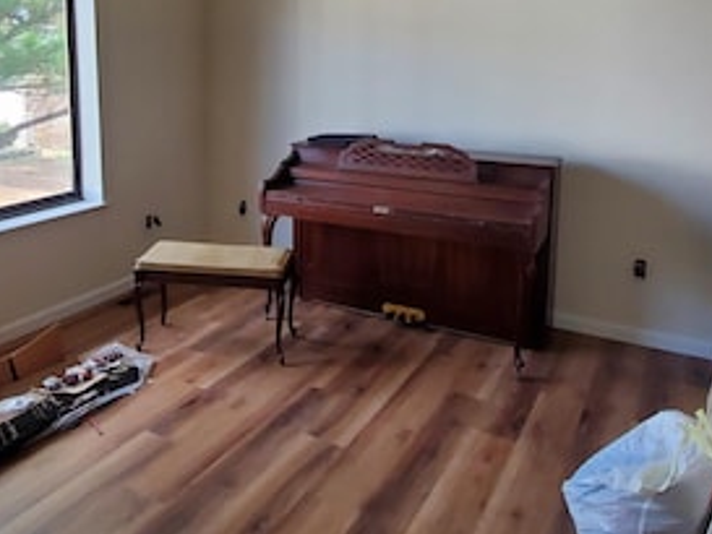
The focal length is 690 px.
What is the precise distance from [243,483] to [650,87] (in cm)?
254

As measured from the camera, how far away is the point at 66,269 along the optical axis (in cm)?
369

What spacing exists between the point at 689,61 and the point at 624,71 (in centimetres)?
27

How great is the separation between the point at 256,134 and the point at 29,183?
56.7 inches

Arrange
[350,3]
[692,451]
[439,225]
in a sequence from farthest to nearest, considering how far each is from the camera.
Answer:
[350,3] > [439,225] > [692,451]

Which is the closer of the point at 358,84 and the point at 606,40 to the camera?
the point at 606,40

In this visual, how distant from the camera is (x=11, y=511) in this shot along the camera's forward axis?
7.50 feet

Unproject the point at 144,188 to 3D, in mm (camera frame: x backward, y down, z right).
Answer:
(-4124, -494, -1305)

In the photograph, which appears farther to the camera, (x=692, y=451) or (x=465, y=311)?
(x=465, y=311)

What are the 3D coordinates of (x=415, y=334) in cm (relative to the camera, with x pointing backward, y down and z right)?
(-371, 31, 28)

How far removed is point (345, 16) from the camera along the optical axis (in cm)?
389

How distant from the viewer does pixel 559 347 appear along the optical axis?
12.0 feet

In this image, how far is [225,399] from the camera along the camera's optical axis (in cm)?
299

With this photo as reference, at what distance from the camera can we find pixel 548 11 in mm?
3431

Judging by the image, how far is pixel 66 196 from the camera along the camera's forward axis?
12.4 ft

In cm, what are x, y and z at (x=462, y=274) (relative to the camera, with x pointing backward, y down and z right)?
(-360, 0, 51)

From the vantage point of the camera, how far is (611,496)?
7.23 ft

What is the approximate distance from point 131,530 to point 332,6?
115 inches

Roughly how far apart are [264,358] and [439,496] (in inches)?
45.9

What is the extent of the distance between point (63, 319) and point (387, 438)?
1.92 metres

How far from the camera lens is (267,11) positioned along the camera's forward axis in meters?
4.09

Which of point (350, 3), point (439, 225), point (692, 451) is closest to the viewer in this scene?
point (692, 451)

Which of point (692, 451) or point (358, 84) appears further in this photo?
point (358, 84)
